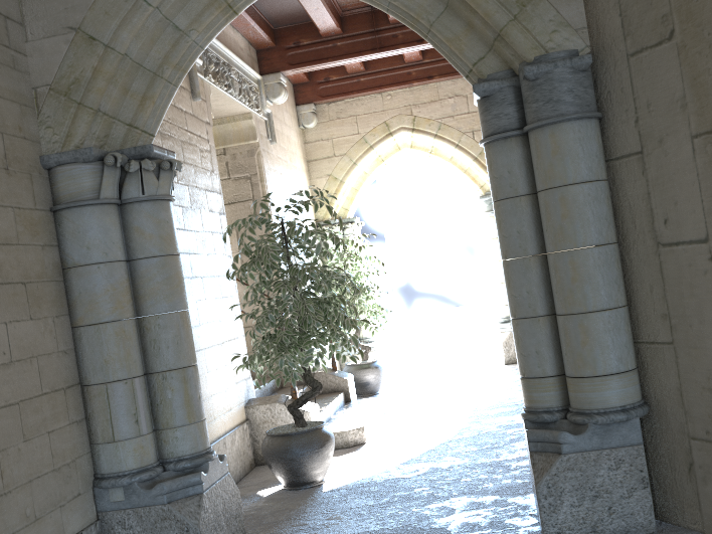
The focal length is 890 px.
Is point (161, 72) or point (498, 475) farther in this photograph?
point (498, 475)

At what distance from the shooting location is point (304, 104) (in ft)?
30.0

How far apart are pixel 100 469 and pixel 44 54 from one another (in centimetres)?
163

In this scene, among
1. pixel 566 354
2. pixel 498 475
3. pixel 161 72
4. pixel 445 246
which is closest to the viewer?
pixel 566 354

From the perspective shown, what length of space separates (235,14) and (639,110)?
1.64 meters

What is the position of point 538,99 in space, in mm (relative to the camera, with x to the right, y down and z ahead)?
(662, -608, 3239)

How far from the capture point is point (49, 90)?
3508 mm

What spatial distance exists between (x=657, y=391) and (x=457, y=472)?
64.0 inches

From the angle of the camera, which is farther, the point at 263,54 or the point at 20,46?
the point at 263,54

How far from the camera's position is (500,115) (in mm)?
3398

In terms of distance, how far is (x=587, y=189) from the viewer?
10.5ft

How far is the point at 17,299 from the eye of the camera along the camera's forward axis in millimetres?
3146

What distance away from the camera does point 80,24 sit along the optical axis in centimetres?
349

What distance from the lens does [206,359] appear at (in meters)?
5.08

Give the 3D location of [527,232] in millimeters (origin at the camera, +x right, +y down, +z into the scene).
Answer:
(651, -130, 3382)

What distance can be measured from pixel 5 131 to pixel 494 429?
3541 mm

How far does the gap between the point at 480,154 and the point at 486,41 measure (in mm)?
5674

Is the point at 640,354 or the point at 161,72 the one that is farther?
the point at 161,72

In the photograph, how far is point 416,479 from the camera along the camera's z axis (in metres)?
4.61

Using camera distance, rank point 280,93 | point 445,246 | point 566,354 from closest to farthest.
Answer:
point 566,354
point 280,93
point 445,246

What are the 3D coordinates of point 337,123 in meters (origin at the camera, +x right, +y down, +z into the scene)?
(-0.19, -1.48, 9.22)

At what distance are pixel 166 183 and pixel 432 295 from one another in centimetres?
752

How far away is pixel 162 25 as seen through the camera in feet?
11.7
